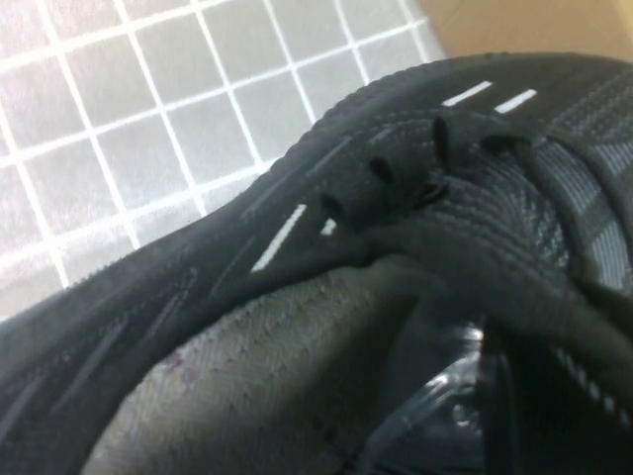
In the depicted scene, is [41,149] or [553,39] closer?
[553,39]

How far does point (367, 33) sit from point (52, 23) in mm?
176

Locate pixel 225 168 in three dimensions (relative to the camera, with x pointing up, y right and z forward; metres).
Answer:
(0.042, -0.046, 0.333)

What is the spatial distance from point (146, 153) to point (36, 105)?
2.41 inches

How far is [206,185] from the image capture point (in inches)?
12.99

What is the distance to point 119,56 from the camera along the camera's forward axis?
1.075ft

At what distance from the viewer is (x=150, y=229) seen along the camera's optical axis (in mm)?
322

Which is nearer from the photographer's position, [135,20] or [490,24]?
[490,24]

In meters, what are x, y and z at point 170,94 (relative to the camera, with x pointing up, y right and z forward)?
(0.083, -0.076, 0.331)

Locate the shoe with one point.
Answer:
(416, 198)

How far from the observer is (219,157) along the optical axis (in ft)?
1.092

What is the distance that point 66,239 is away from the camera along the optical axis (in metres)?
0.313

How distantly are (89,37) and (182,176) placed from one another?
0.295 ft

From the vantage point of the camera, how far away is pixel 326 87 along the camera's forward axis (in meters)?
0.348

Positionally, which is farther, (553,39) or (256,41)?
(256,41)

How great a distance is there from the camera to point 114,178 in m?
0.321

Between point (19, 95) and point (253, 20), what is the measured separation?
0.439 feet

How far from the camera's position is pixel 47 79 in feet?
1.047
